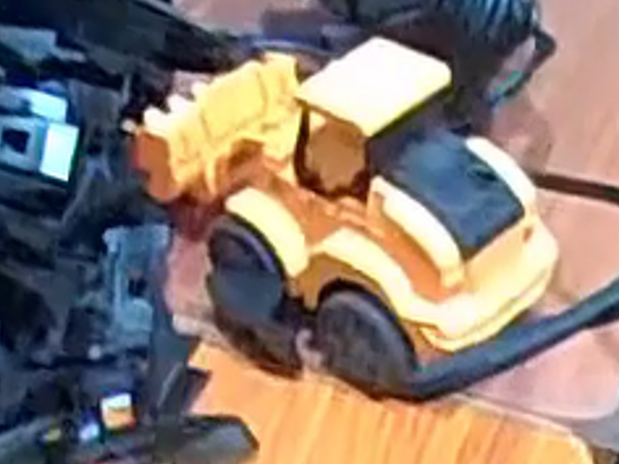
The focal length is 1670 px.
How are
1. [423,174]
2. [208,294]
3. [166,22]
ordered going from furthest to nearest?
[166,22], [208,294], [423,174]

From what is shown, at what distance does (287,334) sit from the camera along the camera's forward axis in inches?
19.87

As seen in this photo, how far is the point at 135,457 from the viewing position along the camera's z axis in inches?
18.60

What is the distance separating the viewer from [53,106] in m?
0.529

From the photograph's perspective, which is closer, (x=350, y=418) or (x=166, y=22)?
(x=350, y=418)

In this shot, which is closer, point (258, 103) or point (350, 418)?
point (350, 418)

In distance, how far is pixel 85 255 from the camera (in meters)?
0.512

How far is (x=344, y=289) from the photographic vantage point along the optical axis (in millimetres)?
482

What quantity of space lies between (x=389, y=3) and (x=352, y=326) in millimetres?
132

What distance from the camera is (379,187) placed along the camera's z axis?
47.2 centimetres

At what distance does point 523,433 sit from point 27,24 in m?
0.233

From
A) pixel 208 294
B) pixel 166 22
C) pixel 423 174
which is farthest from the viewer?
pixel 166 22

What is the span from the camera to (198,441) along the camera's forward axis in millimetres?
474

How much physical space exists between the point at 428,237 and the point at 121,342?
103mm

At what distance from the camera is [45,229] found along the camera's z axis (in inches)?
20.09

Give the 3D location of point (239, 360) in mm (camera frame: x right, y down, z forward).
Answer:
(-21, 39, 510)

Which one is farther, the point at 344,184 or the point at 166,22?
the point at 166,22

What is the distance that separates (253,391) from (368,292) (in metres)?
0.048

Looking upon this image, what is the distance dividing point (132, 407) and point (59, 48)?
0.142m

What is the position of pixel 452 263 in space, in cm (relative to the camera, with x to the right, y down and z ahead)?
(4.0, 0.9, 46.6)

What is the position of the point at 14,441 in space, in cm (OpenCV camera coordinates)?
(-7.8, 5.5, 44.8)

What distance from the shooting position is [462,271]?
0.467 metres

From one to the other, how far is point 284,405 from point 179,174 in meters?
0.085
